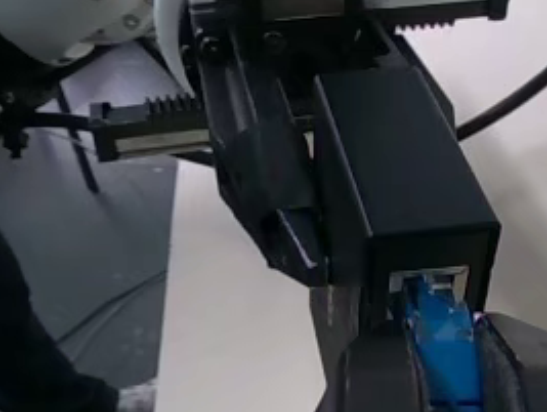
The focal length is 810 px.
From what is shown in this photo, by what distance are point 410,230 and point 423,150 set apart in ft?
0.06

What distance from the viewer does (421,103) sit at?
0.416 ft

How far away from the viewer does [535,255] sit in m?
0.27

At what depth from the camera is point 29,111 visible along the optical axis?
310 millimetres

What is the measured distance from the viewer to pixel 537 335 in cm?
8.6

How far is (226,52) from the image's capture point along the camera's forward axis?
0.18 meters

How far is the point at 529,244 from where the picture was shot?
27.1 cm

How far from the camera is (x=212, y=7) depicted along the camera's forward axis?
0.17 m

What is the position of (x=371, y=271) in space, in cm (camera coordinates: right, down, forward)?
(1.3, 0.9, 10.6)

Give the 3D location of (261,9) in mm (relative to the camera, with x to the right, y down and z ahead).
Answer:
(-2, -41, 173)

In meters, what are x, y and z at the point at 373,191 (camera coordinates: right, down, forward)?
(0.014, -0.002, 0.110)

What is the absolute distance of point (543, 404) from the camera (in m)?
0.07

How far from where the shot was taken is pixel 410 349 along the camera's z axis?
0.08 meters
